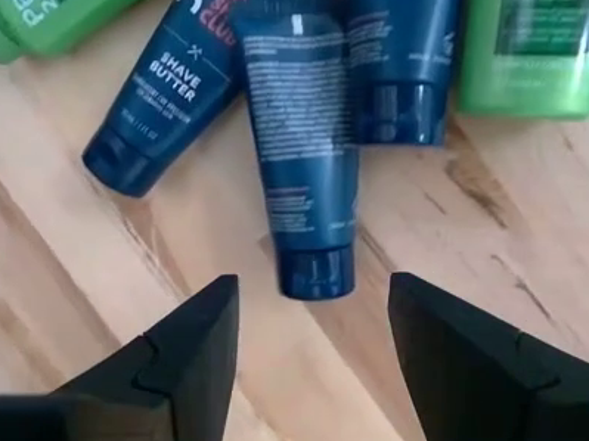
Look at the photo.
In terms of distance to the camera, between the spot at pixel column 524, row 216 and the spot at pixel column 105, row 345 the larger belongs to the spot at pixel column 105, row 345.
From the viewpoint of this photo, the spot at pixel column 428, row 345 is 86 millimeters away.
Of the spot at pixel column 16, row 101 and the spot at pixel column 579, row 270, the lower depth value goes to the spot at pixel column 579, row 270.
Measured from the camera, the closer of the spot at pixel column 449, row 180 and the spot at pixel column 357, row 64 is the spot at pixel column 357, row 64.
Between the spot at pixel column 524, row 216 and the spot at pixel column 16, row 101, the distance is 207 millimeters.
